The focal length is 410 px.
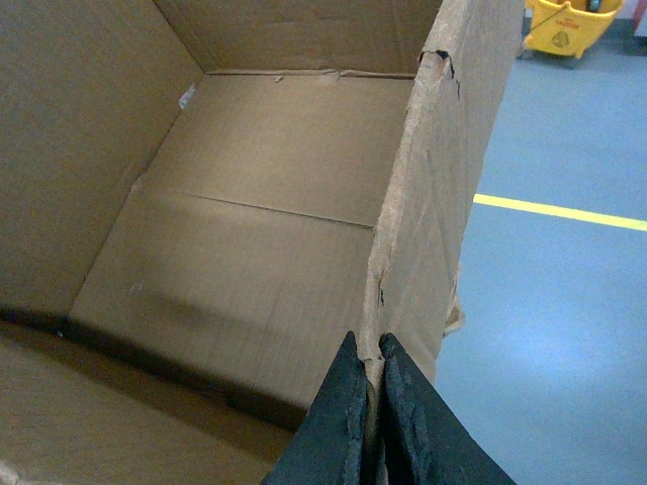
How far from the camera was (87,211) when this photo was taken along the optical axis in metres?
0.33

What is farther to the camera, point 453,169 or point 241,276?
point 241,276

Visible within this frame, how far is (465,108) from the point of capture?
13.8cm

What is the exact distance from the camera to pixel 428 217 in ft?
0.38

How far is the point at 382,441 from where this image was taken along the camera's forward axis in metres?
0.08

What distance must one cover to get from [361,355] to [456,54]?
88mm

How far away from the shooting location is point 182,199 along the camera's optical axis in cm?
35.1

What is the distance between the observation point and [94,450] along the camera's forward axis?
149 mm

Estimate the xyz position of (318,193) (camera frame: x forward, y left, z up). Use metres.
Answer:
(0.318, 0.009, 0.045)

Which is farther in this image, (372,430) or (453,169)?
(453,169)

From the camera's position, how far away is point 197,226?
1.096ft

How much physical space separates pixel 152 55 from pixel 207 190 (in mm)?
131

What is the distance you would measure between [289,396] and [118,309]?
0.531 feet

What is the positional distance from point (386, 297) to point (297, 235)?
8.61 inches

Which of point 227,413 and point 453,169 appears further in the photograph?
point 227,413

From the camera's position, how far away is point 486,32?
146 mm

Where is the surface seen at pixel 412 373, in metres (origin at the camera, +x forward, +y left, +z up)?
(0.081, -0.016, -0.024)
